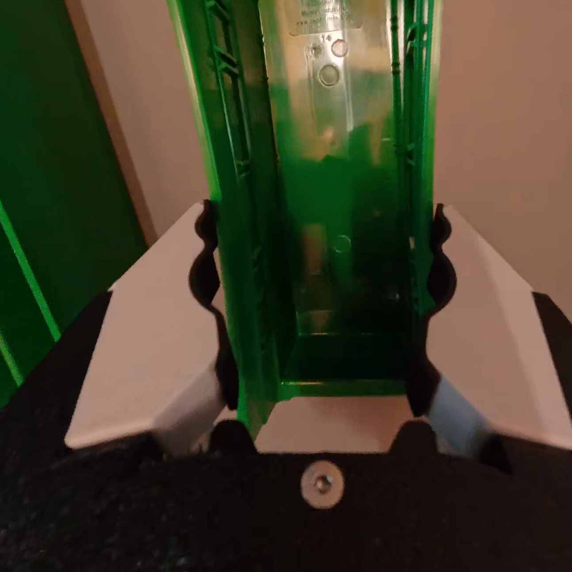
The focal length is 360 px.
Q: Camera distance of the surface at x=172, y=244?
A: I'd estimate 10.9 cm.
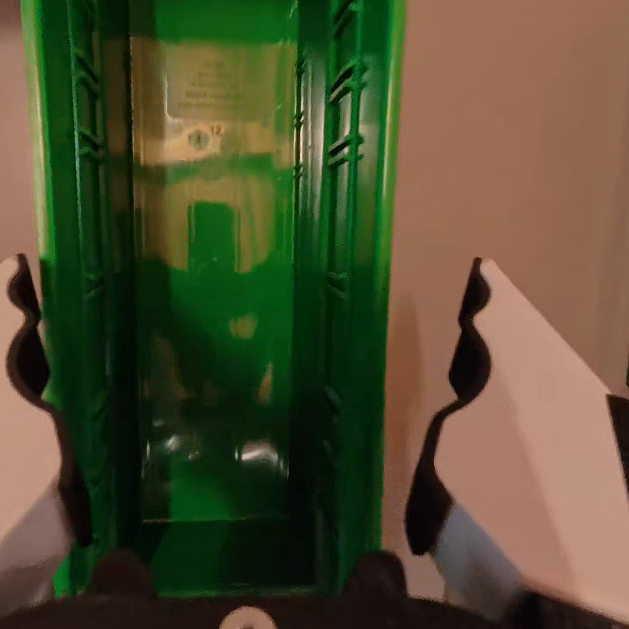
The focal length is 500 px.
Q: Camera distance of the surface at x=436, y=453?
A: I'd estimate 7.8 cm.
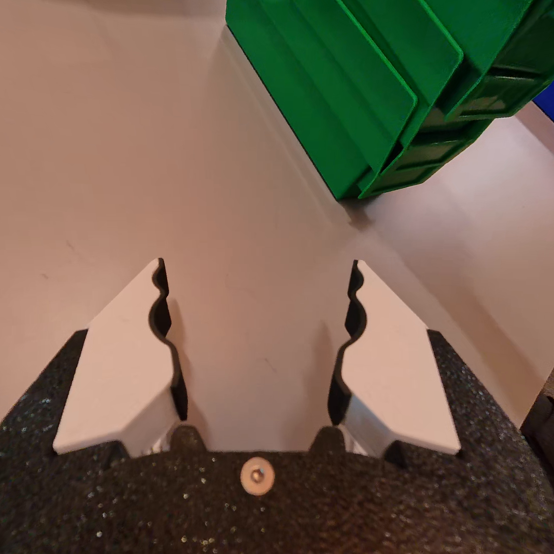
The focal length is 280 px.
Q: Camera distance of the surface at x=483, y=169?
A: I'd estimate 40.7 cm.
